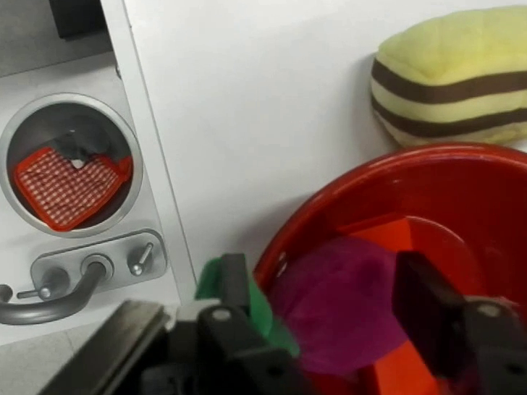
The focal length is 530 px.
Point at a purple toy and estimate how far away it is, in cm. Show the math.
Location: (334, 302)
Edges: (315, 248), (378, 360)
Size in pixels = √((378 - 315)² + (360 - 248)²) = 129 px
Real size ≈ 4.8 cm
Depth = focal length · real size / size in pixels = 530 · 4.8 / 129 = 19.7 cm
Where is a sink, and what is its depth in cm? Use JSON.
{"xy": [35, 132], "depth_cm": 60.6}
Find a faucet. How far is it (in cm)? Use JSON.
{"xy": [45, 306], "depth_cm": 47.4}
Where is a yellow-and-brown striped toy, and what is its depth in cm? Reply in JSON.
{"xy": [502, 71], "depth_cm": 18.3}
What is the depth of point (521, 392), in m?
0.09
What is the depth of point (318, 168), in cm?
23.5
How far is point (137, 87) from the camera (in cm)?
22.4
